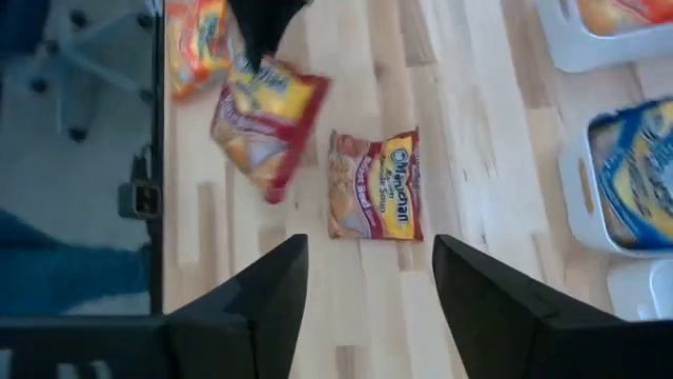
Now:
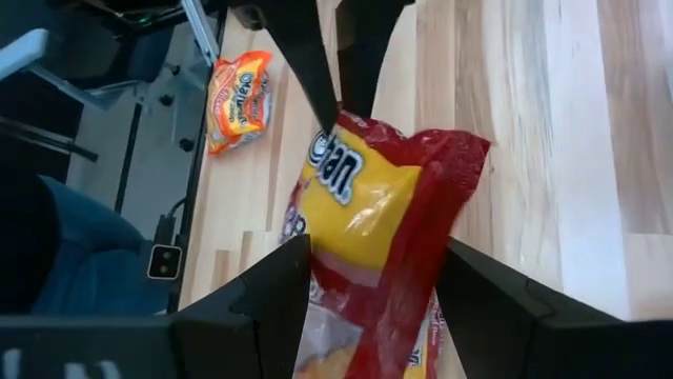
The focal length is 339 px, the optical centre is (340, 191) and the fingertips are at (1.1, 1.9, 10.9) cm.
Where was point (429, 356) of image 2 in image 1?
[415, 215]
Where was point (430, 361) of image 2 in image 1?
[416, 219]
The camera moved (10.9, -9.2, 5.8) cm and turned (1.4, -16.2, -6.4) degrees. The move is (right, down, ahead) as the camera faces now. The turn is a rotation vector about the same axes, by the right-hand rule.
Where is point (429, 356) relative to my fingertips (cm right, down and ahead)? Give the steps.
Same point in image 1: (415, 215)
Lens distortion: small
Without the rotation = (415, 215) rotated by (-1.4, 16.2, 6.4) degrees = (521, 241)
Disparity in y = 241 - 356 = -115 px
Pixels from centre = 241 - 191 = 50 px
Depth = (focal length × move down - pixels from centre × move ahead) / disparity = (339 × (-9.2) - 50 × 5.8) / (-115) = (-3118.8 - 290) / (-115) = -3408.8 / (-115) = 29.6 cm
Right of the camera ≈ 7.9 cm
Down from the camera ≈ 14.6 cm
From the fingertips = (right, down, depth) - fingertips = (7.9, 14.6, 29.6) - (1.1, 1.9, 10.9) = (6.8, 12.7, 18.7) cm
If I closed now, would that point be between the fingertips? no
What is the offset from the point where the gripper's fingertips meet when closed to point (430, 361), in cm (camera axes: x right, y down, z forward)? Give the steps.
Same point in image 1: (416, 219)
Lens distortion: small
Without the rotation = (416, 219) rotated by (-1.4, 16.2, 6.4) degrees = (522, 246)
Disparity in y = 246 - 361 = -115 px
Pixels from centre = 246 - 191 = 55 px
Depth = (focal length × move down - pixels from centre × move ahead) / disparity = (339 × (-9.2) - 55 × 5.8) / (-115) = (-3118.8 - 319) / (-115) = -3437.8 / (-115) = 29.9 cm
Right of the camera ≈ 8.1 cm
Down from the camera ≈ 15.2 cm
From the fingertips = (right, down, depth) - fingertips = (8.1, 15.2, 29.9) - (1.1, 1.9, 10.9) = (7.0, 13.3, 19.0) cm
If I closed now, would that point be between the fingertips? no
